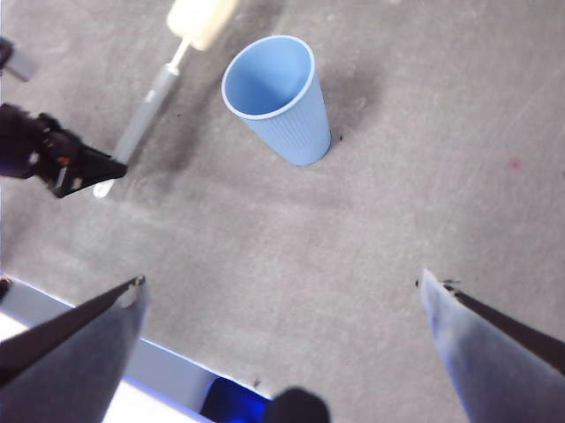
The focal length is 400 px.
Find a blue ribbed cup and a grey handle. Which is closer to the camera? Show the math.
Blue ribbed cup: pixel (271, 88), depth ≈ 38.8 cm
Grey handle: pixel (147, 109), depth ≈ 48.7 cm
Compare the depths: 38.8 < 48.7
Closer: blue ribbed cup
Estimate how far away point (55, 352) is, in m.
0.082
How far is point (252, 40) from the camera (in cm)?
50.0
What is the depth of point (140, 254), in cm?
44.2
